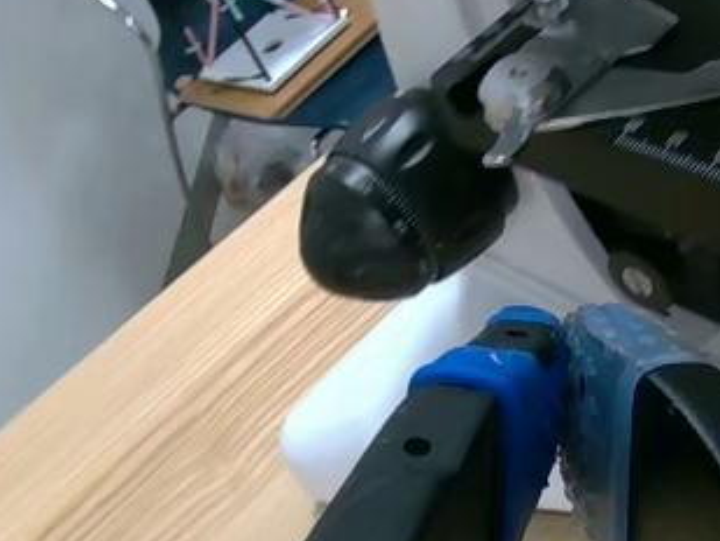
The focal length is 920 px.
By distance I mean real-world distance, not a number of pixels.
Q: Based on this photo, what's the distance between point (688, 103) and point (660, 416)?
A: 88 mm.
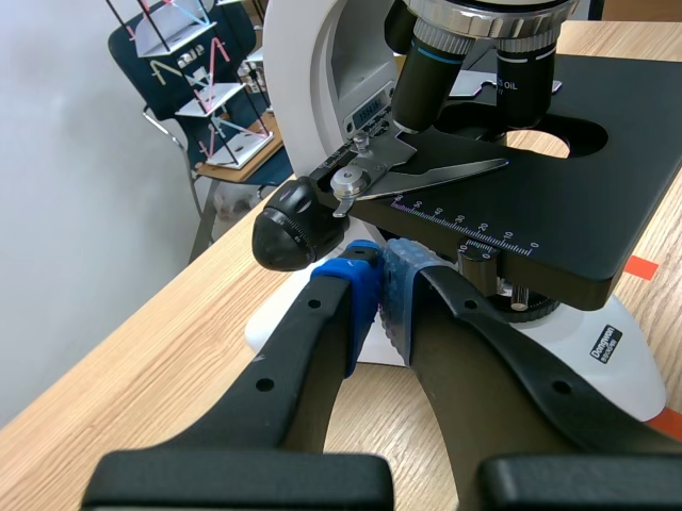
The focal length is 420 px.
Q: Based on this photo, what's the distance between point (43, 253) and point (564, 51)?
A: 1229 mm.
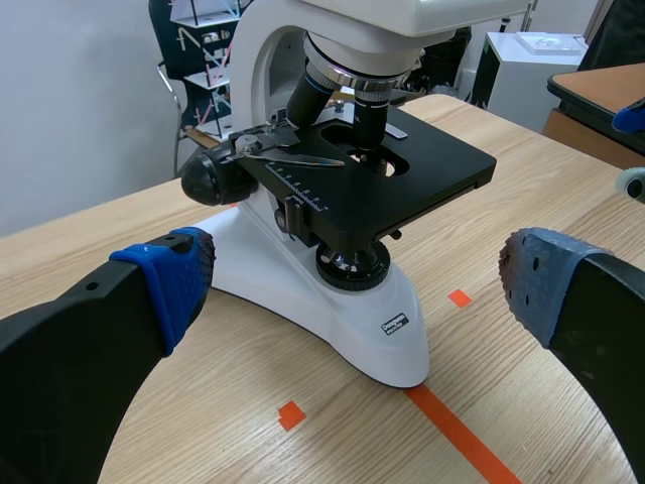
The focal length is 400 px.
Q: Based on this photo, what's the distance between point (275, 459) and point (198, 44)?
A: 1170 mm.
